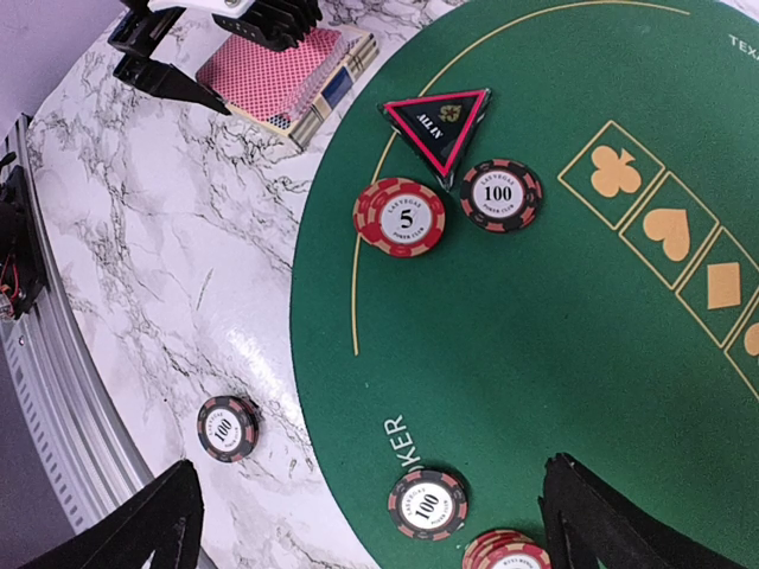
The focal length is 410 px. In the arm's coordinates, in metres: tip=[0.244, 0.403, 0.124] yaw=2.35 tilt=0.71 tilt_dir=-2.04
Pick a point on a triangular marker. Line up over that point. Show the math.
Triangular marker: at (439, 123)
Where the gripper would land: (429, 427)
Offset right in the image ≈ 0.015 m
Offset up in the image ≈ 0.163 m
Image right, in the arm's axes = (cos(yaw), sin(yaw)) = (cos(2.35), sin(2.35)) = (-0.703, 0.711)
Image up, in the arm's axes = (-sin(yaw), cos(yaw)) = (-0.711, -0.703)
Move = offset right × image right + offset up × image up = 0.015 × (-0.703, 0.711) + 0.163 × (-0.711, -0.703) = (-0.126, -0.104) m
Target = tip + move = (0.244, 0.403) + (-0.126, -0.104) = (0.118, 0.299) m
Length of the move = √((-0.126)² + (-0.104)²) = 0.163 m
Lined up to begin with (within 0.02 m)? 0.163 ≥ 0.02, so no
